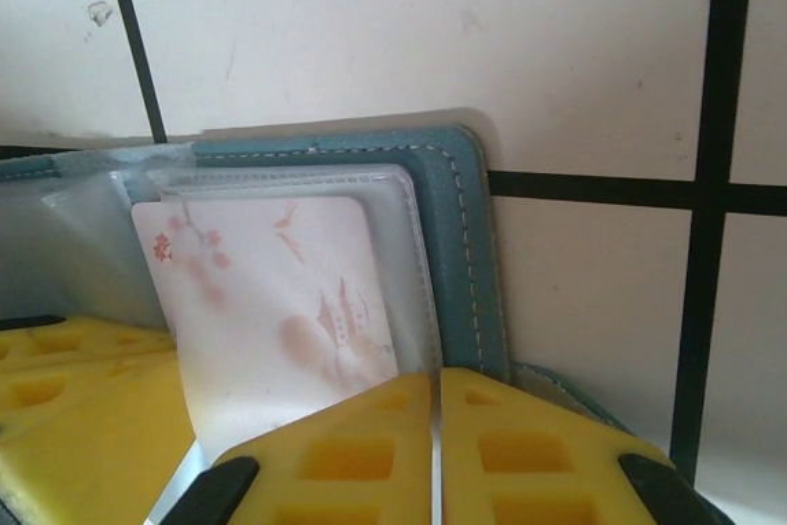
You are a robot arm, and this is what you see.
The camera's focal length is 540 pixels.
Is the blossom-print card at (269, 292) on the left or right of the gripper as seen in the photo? left
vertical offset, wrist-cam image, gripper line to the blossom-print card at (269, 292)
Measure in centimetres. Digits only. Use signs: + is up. 1.4
